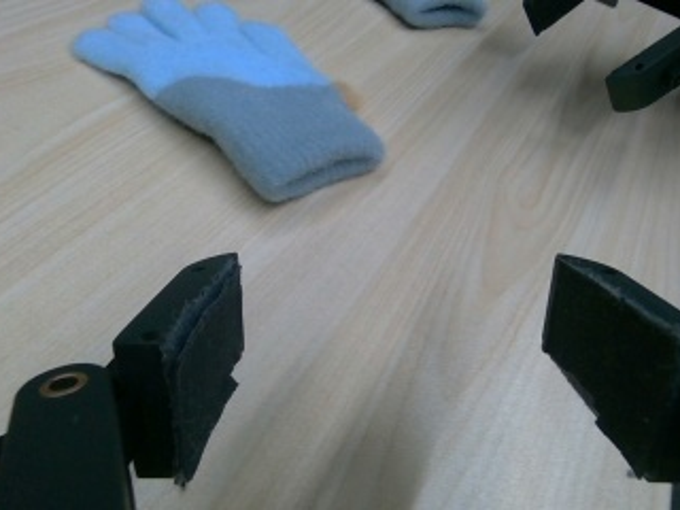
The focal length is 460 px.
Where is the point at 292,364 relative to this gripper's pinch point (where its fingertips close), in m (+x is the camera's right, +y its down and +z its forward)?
(-0.027, 0.024, 0.017)

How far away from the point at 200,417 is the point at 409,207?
11.9 centimetres

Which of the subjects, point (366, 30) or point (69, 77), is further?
point (366, 30)

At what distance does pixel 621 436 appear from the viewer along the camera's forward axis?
7.4cm

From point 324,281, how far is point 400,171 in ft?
0.213

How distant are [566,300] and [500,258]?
0.080 m

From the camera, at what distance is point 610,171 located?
213 mm

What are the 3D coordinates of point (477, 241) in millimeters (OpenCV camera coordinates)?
(51, -5, 170)

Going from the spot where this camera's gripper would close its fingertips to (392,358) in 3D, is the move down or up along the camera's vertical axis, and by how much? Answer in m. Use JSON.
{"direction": "down", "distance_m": 0.024}

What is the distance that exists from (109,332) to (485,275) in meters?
0.120

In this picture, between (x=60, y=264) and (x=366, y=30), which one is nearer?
(x=60, y=264)

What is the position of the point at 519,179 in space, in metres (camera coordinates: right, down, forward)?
(0.078, -0.033, 0.197)

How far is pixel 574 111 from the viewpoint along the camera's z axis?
24.0cm

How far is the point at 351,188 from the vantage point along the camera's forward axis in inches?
6.90

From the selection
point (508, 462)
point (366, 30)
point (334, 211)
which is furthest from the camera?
point (366, 30)

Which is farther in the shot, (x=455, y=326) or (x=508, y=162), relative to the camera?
(x=508, y=162)

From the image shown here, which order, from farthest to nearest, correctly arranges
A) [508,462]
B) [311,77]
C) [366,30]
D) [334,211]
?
[366,30]
[311,77]
[334,211]
[508,462]

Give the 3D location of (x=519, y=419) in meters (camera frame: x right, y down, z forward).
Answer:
(0.051, 0.047, 0.129)

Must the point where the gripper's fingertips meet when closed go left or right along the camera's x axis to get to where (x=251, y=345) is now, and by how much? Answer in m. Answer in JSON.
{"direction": "left", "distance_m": 0.039}

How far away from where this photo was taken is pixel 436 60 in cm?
24.5

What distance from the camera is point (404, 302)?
14.8 centimetres

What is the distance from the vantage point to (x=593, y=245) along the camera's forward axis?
18.0 cm

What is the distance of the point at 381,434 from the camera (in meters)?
0.121

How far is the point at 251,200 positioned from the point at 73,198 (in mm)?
57

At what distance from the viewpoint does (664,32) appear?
0.329 m

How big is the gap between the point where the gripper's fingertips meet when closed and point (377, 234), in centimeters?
5.3
